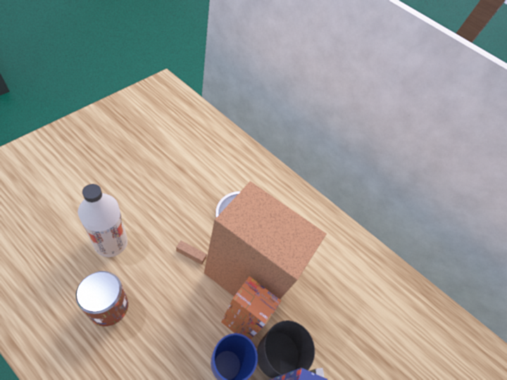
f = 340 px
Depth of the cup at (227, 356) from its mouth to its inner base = 0.11 meters
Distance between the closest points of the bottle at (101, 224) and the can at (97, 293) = 0.07 meters
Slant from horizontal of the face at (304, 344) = 87 deg
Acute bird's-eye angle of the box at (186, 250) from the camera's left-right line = 25 deg
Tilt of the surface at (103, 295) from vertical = 90 deg
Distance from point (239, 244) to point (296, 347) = 0.30 meters
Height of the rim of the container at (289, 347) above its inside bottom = 0.09 meters
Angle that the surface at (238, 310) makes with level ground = 90 deg
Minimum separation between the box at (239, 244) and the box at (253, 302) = 0.01 meters
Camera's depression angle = 55 deg
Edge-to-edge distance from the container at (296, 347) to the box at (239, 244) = 0.03 meters
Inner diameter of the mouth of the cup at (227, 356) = 0.07 meters
